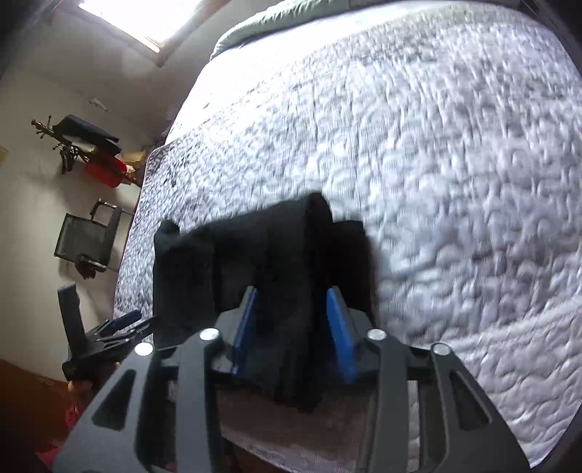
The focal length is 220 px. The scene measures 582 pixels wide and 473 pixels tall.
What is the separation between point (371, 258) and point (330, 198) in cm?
7.8

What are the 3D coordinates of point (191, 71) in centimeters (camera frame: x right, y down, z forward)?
(-95.4, -157.4, 149.8)

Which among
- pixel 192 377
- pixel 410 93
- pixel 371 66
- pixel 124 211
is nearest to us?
pixel 192 377

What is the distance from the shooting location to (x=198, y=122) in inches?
26.37

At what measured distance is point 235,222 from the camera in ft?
0.608

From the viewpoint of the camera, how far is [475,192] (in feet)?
0.461

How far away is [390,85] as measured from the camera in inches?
8.93

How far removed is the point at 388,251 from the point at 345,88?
0.257 metres

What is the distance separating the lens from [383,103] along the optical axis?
224mm

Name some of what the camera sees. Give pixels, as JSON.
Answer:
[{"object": "pants", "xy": [284, 262]}]

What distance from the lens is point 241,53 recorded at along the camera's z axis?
2.658 ft

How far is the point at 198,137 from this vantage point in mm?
568

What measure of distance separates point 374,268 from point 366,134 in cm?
15.2

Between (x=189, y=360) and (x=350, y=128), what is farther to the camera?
(x=350, y=128)

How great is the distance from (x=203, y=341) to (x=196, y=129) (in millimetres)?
758

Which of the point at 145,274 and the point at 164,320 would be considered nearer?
the point at 164,320

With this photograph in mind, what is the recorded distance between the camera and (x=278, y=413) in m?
0.179

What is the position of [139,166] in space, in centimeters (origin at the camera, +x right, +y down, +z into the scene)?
(-164.2, -77.7, 188.9)
